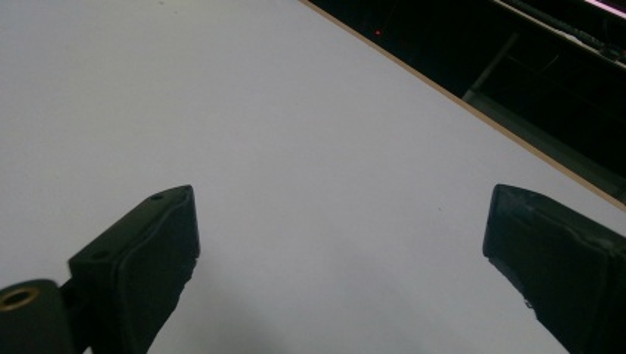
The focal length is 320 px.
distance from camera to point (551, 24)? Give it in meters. 1.142 m.
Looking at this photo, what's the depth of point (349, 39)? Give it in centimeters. 43.9 cm.
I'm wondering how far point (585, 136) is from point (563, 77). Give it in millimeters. 285 mm.
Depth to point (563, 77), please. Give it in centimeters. 135.9 cm.
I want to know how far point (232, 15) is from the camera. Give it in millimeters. 351 mm.
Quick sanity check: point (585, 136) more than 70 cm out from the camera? Yes.
